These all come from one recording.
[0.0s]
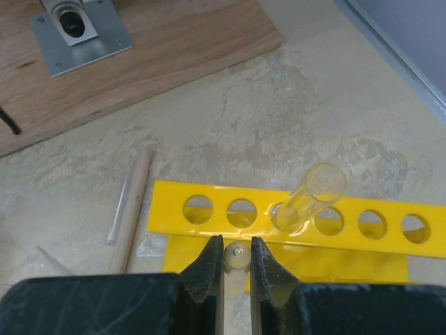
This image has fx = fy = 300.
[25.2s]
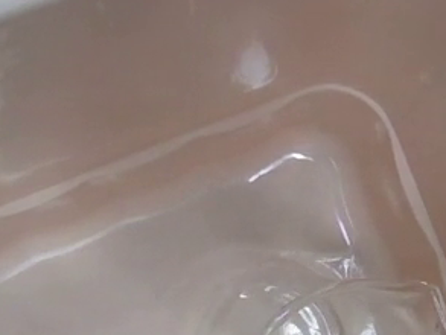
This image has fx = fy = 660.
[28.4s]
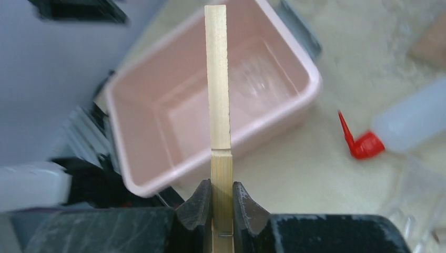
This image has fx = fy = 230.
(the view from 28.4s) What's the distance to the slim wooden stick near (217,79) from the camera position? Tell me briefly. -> Approximately 120 mm.
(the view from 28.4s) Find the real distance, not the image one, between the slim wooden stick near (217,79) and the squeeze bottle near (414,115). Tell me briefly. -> About 347 mm, straight-line.
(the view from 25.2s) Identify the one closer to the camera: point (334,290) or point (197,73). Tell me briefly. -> It looks like point (197,73) is nearer.
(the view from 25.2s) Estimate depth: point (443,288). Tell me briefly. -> 208 mm.
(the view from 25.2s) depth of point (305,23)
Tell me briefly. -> 133 mm.
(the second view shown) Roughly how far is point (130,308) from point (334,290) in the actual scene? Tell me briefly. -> Somewhere around 68 mm.
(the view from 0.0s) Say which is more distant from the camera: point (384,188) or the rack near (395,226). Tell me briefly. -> It's point (384,188).
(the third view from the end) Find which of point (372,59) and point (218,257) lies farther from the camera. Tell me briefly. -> Point (372,59) is further away.
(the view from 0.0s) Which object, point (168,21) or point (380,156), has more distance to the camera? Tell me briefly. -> Probably point (168,21).
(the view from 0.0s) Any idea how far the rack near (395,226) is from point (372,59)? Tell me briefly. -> 253 mm
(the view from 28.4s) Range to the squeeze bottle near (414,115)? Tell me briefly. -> The squeeze bottle near (414,115) sits about 328 mm away.
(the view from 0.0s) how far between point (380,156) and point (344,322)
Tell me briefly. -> Roughly 340 mm.
